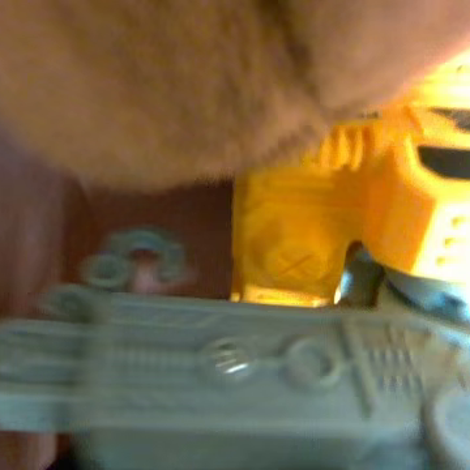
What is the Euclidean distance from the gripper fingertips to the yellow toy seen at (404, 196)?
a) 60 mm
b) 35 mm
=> a)
